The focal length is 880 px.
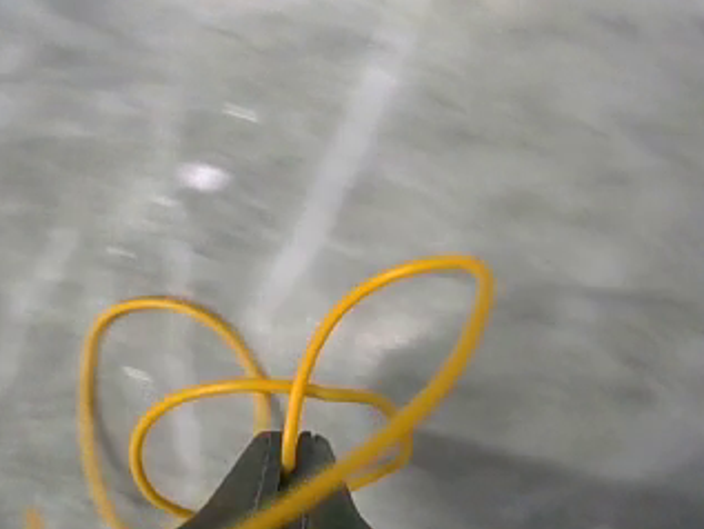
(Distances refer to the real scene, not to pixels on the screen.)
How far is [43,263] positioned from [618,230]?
122 millimetres

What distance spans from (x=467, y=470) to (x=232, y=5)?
0.099 m

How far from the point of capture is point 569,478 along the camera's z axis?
157 mm

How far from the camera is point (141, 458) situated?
19.0 centimetres

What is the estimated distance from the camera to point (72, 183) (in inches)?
7.41

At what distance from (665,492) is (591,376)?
2.4cm

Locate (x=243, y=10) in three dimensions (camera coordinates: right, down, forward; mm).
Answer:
(-21, -48, 170)

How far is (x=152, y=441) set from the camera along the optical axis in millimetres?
188

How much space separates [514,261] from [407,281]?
20 mm

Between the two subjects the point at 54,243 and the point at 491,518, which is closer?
the point at 491,518

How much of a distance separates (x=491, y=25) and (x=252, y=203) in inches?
2.19

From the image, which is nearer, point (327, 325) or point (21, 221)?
point (327, 325)

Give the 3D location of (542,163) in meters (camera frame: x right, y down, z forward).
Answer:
(0.033, -0.017, 0.153)

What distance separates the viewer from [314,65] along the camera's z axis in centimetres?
16.6

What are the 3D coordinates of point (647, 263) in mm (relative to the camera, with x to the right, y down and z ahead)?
(49, 0, 148)

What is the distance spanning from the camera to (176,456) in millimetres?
187

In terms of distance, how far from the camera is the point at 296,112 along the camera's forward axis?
16.8 centimetres

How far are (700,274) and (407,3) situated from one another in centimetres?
6.8

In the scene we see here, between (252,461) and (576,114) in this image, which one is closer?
(252,461)

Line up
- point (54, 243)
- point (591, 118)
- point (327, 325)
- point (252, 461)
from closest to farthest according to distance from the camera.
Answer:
point (252, 461)
point (591, 118)
point (327, 325)
point (54, 243)

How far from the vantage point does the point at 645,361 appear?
5.90 inches

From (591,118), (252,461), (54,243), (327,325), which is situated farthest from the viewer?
(54,243)

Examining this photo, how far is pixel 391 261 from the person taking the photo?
0.164 m
